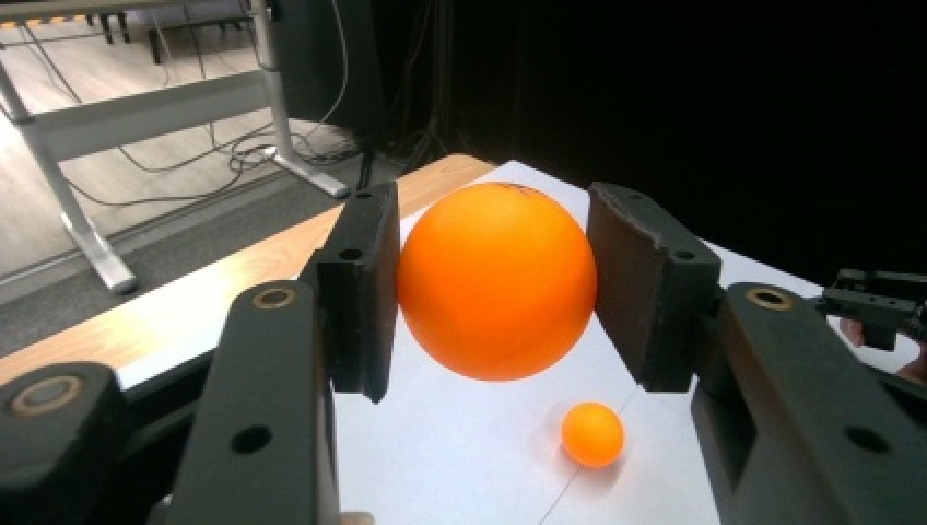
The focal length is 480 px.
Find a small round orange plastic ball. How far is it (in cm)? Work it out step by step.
Location: (591, 429)
Edge pixels: (593, 403), (593, 467)
Size in pixels = 467 - 403 = 64 px
Actual size ~ 3.8 cm
Depth = focal length * actual size / size in pixels = 480 * 3.8 / 64 = 28.5 cm
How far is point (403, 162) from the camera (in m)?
2.060
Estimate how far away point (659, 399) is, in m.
0.362
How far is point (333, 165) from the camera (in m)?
2.086
